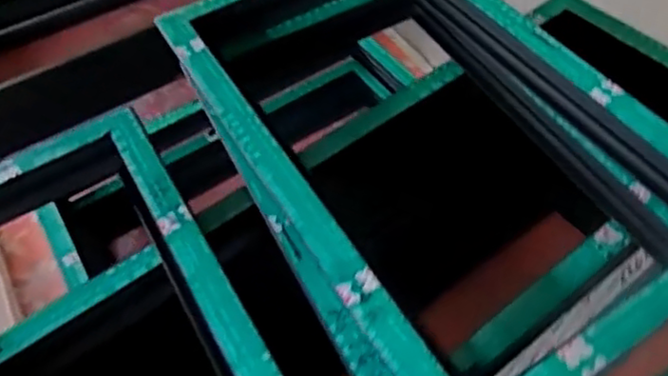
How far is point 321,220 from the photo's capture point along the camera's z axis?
84.4 centimetres

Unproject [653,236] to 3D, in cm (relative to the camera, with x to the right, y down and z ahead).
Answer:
(43.6, 6.7, 84.5)

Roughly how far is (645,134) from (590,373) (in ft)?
1.169

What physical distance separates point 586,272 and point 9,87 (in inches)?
74.30

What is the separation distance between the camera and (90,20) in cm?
265.1

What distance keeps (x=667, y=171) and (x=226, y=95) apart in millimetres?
632

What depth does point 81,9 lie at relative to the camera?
264.5 centimetres

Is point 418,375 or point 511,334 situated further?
point 511,334

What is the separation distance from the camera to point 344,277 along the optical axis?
0.780m

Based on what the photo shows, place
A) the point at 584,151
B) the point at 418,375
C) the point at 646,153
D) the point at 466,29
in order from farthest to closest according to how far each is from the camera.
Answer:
the point at 466,29, the point at 584,151, the point at 646,153, the point at 418,375

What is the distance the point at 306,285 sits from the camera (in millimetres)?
874

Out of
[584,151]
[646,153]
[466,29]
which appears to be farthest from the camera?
[466,29]

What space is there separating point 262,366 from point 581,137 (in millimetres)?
533

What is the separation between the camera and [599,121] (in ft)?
2.892

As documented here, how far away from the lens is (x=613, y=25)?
1.139m

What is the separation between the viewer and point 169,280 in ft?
3.442

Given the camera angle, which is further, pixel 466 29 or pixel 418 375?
pixel 466 29

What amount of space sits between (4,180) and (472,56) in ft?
2.527

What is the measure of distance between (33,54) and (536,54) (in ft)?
6.994

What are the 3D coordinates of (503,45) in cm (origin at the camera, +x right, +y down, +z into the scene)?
(27.6, -23.3, 104.5)

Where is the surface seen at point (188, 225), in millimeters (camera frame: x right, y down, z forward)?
(-192, 50, 981)

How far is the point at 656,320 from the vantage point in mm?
662

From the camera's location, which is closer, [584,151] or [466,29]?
[584,151]
